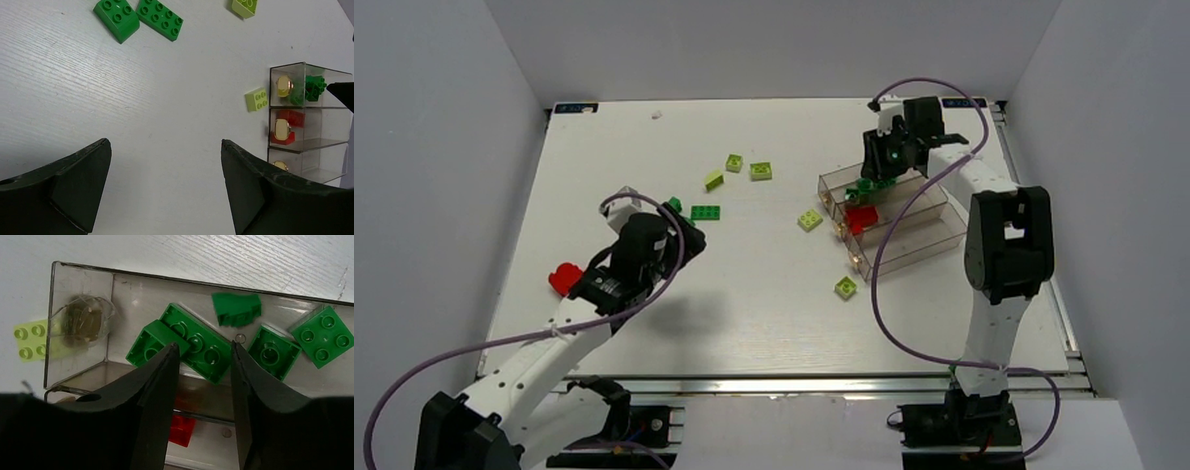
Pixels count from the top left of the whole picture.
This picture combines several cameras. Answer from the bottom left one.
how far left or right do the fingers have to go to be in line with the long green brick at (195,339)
0.9 centimeters to the left
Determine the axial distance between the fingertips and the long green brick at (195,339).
3.7 centimeters
